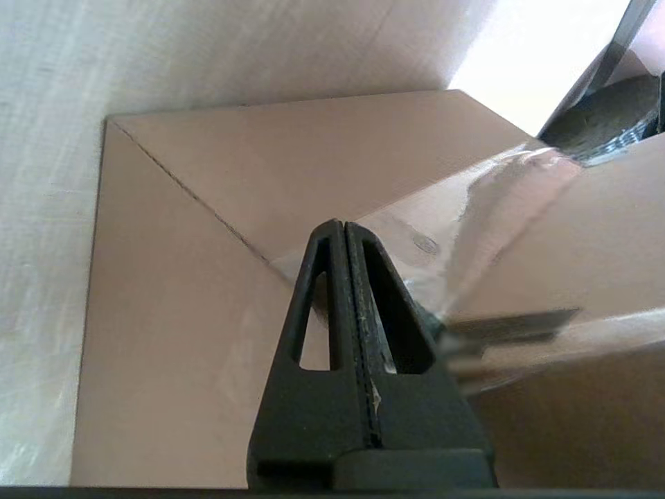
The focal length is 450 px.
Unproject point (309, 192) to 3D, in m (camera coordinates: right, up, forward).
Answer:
(-0.008, 0.020, 0.155)

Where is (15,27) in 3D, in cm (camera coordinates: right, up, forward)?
(-8.1, 5.7, 11.0)

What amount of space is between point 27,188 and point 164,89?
2.27 inches

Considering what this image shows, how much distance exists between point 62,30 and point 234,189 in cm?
6.4

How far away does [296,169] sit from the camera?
0.539 ft

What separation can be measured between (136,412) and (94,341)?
37mm

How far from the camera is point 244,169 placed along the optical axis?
15.1cm

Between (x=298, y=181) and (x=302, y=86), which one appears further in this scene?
(x=302, y=86)

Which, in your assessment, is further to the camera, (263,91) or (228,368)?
(263,91)

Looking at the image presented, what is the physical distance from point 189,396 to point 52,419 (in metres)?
0.117

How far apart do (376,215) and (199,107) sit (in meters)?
0.085

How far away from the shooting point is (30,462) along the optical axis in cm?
21.6

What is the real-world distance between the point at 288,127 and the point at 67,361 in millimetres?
143

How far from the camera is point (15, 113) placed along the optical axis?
0.399ft

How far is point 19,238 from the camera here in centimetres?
14.4

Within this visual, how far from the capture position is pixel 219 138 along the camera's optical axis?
16.0 centimetres

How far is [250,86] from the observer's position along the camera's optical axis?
0.195 m

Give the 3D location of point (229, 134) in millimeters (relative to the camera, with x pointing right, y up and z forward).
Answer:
(-38, 43, 165)

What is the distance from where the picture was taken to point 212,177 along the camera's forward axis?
0.140 m

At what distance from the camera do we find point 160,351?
15.1 centimetres
